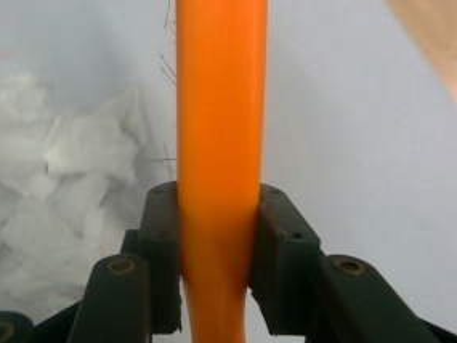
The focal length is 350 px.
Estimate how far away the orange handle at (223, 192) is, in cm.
8.8
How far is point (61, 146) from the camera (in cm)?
21.8
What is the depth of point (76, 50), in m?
0.234
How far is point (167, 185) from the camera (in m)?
0.116
